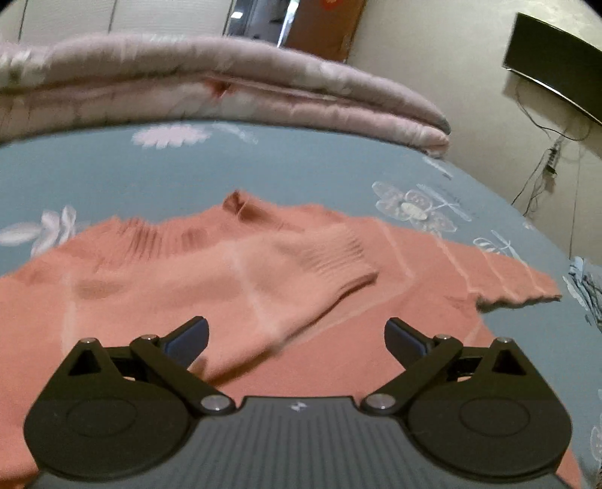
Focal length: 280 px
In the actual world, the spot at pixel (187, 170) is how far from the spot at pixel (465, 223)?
The real-world distance between the spot at pixel (187, 170) and the spot at pixel (465, 223) is approximately 0.501 metres.
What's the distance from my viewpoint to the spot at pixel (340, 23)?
Seen from the camera, the spot at pixel (340, 23) lies at a depth of 1.751 metres.
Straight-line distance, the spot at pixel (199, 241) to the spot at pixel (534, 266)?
The spot at pixel (199, 241) and the spot at pixel (534, 266) are 0.650 metres apart.
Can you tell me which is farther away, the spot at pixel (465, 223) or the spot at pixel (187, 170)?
As for the spot at pixel (465, 223) and the spot at pixel (187, 170), the farther away is the spot at pixel (465, 223).
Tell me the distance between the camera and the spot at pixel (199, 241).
Judging by eye, the spot at pixel (199, 241) is 0.232 metres from the camera.
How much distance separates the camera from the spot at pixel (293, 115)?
Relative to the camera, the spot at pixel (293, 115) sits at a depth of 0.616 metres.
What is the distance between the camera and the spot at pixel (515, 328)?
Measured from the camera, the spot at pixel (515, 328) is 0.278 metres away.
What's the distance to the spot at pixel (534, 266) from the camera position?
The depth at the spot at pixel (534, 266) is 0.456 metres.
